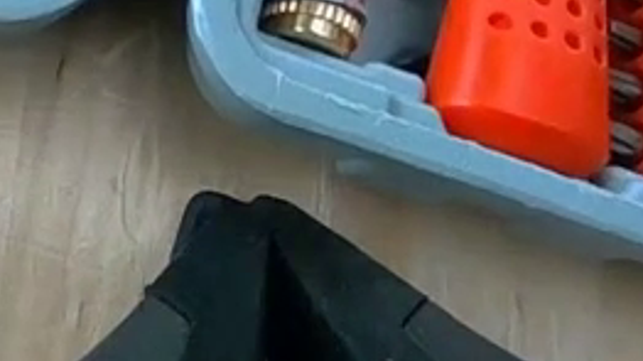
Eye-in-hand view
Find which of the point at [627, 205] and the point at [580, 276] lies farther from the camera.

point at [580, 276]

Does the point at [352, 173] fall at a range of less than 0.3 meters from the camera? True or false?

true

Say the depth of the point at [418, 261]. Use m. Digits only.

0.119

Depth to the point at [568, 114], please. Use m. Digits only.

0.102

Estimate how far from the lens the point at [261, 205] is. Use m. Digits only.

0.103

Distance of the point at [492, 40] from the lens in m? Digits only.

0.102

